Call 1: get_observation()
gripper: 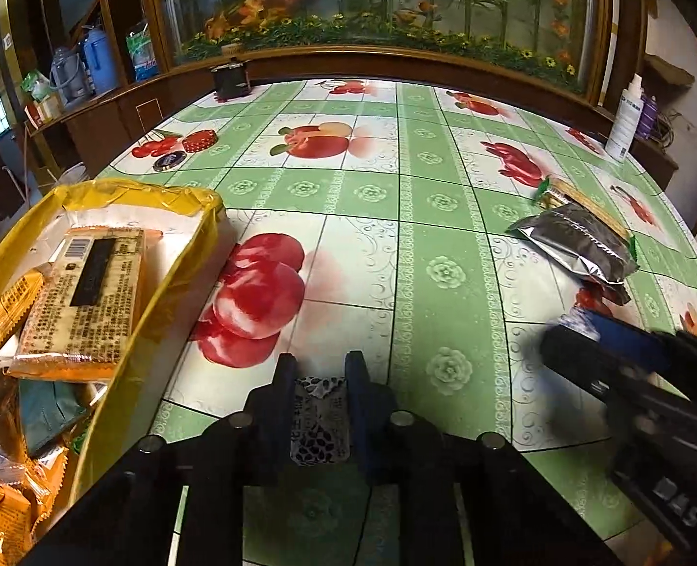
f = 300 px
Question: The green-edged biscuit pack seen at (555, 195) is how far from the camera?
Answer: 19.3 centimeters, roughly.

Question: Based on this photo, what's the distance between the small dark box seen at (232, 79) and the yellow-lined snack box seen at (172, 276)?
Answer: It comes to 40.8 centimeters.

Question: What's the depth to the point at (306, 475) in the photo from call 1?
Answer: Roughly 9.9 centimeters from the viewpoint.

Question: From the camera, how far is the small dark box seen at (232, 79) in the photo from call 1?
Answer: Depth: 35.8 centimeters.

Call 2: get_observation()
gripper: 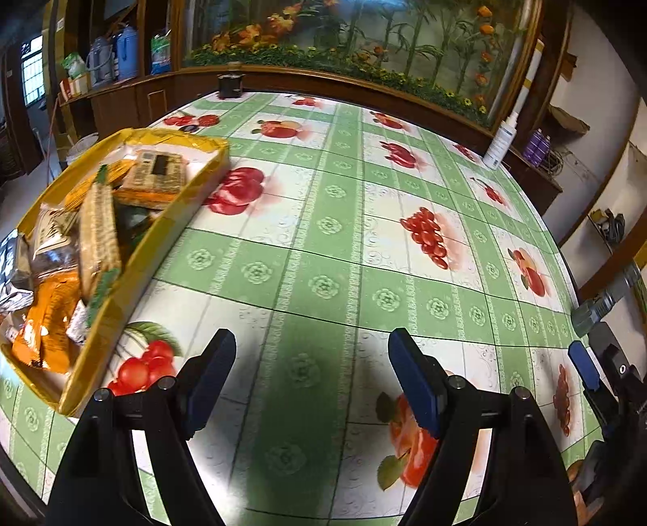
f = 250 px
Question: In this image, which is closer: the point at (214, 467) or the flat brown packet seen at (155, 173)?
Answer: It's the point at (214, 467).

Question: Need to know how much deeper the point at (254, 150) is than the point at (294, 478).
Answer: 20.0 centimeters more distance.

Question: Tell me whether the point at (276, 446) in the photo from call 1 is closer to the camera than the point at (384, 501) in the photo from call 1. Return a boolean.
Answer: true

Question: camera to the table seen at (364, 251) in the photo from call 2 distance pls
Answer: The camera is 21.8 centimeters from the table seen at (364, 251) in the photo from call 2.

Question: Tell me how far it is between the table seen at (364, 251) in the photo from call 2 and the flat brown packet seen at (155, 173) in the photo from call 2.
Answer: About 20.2 centimeters, straight-line.

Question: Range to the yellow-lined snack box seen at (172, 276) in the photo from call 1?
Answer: It's 10.9 centimeters away.

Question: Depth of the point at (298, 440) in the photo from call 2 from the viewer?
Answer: 11.9 centimeters, roughly.

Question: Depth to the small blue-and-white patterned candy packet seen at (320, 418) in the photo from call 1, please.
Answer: I'd estimate 11.0 centimeters.

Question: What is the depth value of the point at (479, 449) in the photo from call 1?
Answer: About 7.0 centimeters.

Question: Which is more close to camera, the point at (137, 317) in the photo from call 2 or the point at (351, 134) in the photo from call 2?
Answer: The point at (137, 317) in the photo from call 2 is closer to the camera.

